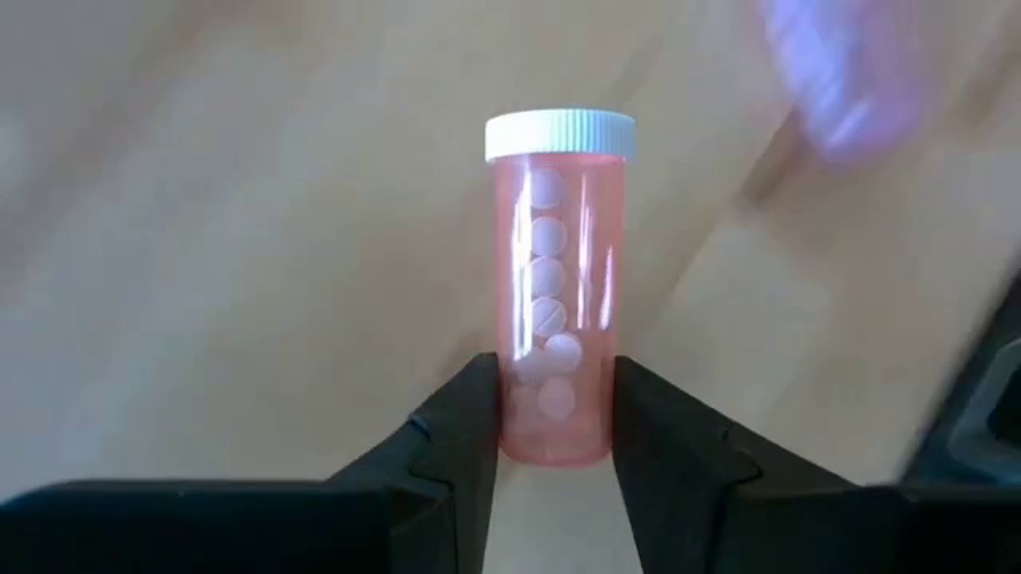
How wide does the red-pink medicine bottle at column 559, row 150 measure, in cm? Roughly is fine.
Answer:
2
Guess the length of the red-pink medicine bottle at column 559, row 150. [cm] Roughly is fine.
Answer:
6
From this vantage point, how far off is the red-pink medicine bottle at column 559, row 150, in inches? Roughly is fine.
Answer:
4
